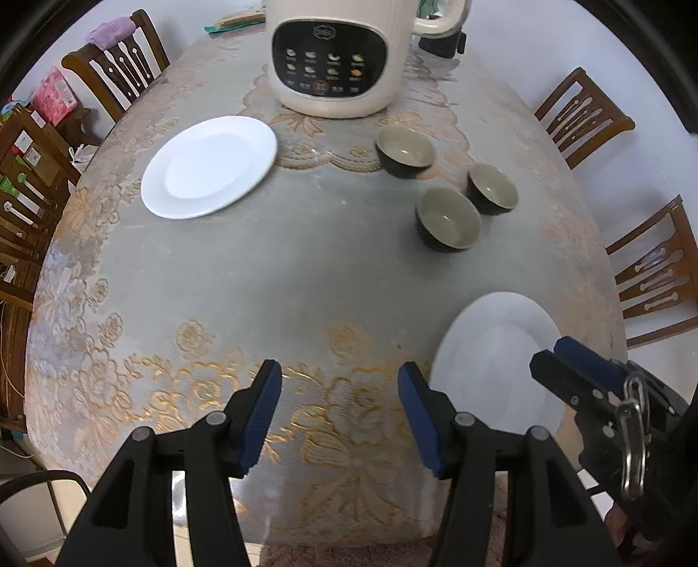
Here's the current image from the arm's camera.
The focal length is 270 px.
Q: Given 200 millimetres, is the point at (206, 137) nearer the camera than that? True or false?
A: false
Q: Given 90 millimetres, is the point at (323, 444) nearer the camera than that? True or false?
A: false
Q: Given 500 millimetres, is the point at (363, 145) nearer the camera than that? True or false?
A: true
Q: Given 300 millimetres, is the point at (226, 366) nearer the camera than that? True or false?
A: true
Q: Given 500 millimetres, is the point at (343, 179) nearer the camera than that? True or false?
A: true
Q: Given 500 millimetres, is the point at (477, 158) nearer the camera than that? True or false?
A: true
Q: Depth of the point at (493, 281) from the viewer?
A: approximately 216 millimetres
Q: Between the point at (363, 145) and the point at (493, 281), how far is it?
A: approximately 191 millimetres
